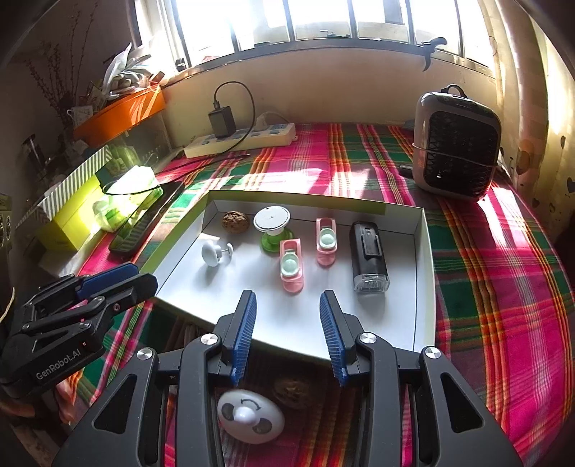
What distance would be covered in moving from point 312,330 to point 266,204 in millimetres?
143

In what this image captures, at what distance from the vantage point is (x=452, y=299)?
0.146 metres

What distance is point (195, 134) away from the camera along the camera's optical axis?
1.773 ft

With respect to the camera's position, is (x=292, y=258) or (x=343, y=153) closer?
(x=292, y=258)

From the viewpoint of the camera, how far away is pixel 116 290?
110mm

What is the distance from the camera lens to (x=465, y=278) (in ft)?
0.509

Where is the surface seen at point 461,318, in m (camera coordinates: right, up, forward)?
(0.147, -0.065, 0.132)

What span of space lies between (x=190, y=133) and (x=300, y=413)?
26.12 inches

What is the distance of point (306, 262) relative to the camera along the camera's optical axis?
201 millimetres

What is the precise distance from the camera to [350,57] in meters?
0.346

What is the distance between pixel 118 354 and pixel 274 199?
0.237m

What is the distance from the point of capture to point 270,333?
159 millimetres

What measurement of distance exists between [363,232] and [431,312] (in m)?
0.092

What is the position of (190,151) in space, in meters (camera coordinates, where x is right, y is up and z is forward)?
(-0.222, 0.209, 0.450)

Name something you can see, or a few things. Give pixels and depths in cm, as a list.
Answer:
- shallow white box (426,266): 14.6 cm
- white round gadget (250,417): 9.9 cm
- green-and-white round stand (272,225): 19.5 cm
- white knob (213,253): 20.1 cm
- walnut (235,221): 22.5 cm

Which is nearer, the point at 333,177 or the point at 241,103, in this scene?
the point at 333,177

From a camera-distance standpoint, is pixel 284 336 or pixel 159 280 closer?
pixel 284 336

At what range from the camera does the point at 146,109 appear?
383mm
